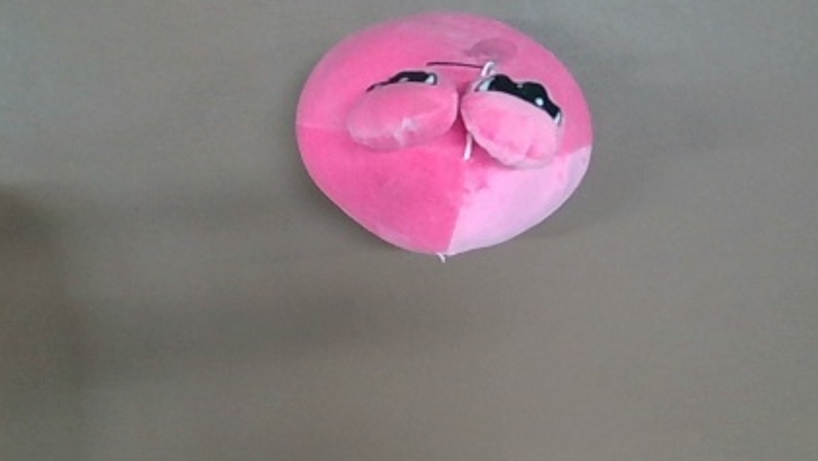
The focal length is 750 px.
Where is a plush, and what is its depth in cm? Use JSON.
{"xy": [443, 129], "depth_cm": 38.6}
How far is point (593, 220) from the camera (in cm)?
57.5
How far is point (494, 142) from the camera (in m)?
0.385
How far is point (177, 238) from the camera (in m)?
0.581
